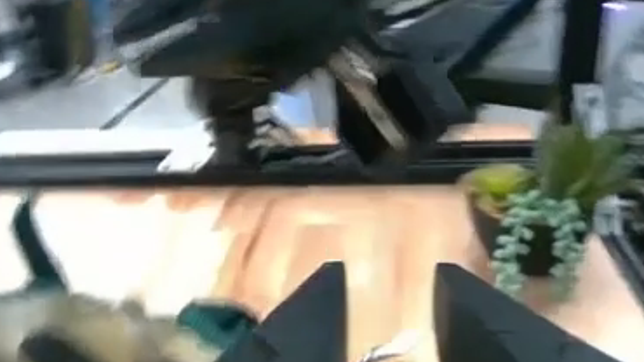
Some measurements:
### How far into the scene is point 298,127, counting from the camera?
The camera is 70.0 cm from point 298,127.

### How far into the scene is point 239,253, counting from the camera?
The camera is 51.0 cm from point 239,253.

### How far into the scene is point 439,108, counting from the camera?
The camera is 22.4 cm from point 439,108.

